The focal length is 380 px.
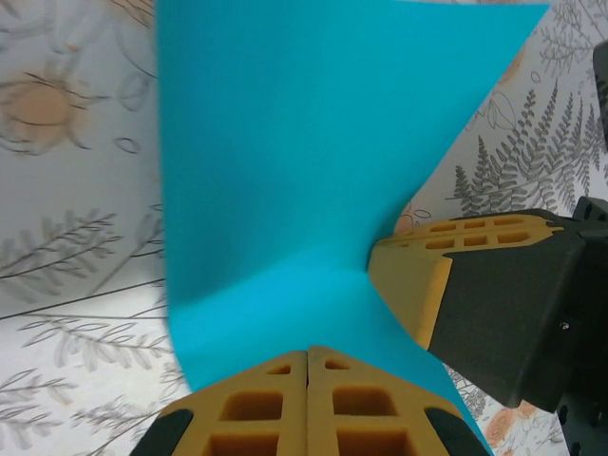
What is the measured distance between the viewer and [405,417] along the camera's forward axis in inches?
2.37

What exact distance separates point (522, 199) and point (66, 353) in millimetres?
221

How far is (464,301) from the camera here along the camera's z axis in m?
0.121

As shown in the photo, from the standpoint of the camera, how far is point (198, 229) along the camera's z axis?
11.6 centimetres

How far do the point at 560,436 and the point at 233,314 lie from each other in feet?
1.091

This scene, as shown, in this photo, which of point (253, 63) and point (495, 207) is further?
point (495, 207)

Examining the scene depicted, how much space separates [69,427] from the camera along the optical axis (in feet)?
0.365

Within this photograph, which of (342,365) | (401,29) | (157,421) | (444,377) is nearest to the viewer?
(157,421)

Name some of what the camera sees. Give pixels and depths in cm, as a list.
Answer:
- paper (286,161): 12.5 cm

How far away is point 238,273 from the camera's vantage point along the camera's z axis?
0.126 meters

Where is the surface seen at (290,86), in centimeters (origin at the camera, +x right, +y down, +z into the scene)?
(-0.3, -4.5, 12.0)

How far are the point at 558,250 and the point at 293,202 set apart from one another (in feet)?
0.267

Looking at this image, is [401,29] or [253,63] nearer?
[253,63]

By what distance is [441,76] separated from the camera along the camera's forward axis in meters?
0.153

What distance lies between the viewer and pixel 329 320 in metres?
0.151

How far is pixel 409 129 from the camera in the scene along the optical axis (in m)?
0.152

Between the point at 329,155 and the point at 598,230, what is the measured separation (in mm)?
90

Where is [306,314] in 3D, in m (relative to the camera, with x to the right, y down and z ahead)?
(0.003, 0.034, 0.145)
